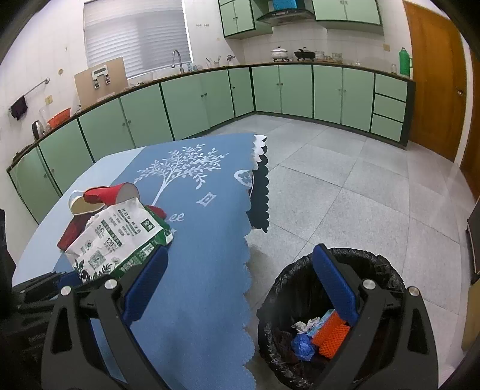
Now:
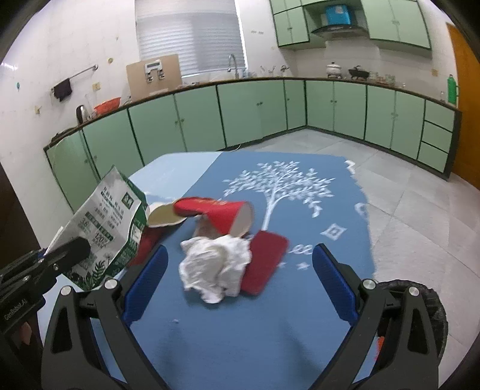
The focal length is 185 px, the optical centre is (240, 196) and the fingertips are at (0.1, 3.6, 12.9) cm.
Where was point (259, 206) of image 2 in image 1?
[155, 187]
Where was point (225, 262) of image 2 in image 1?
[96, 231]
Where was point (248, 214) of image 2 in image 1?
[130, 192]
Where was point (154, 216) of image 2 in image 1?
[74, 207]
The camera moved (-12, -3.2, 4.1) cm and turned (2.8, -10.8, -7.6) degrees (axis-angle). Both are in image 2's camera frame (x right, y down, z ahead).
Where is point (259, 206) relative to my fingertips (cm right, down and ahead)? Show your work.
Match in image 1: (155, 187)
Lens distortion: too large to triangulate
Estimated depth ≈ 28.9 cm
Right of the camera = (x − centre x) × depth ÷ focal length = (259 − 240) × 28.9 ÷ 185 = 3.0 cm
Down from the camera = (y − centre y) × depth ÷ focal length = (206 − 196) × 28.9 ÷ 185 = 1.6 cm
Offset = (right, down, depth) − fingertips = (3.0, 1.6, 28.9) − (0.1, 3.6, 12.9) = (2.9, -2.0, 16.0) cm
Between the fingers? no
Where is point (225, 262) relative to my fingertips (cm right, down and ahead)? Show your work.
Match in image 1: (96, 231)
Lens distortion: too large to triangulate
Estimated depth ≈ 15.9 cm
Right of the camera ≈ -1.4 cm
Down from the camera ≈ 5.9 cm
Offset = (right, down, depth) − fingertips = (-1.4, 5.9, 15.9) − (0.1, 3.6, 12.9) = (-1.5, 2.3, 3.0) cm
Between the fingers? no
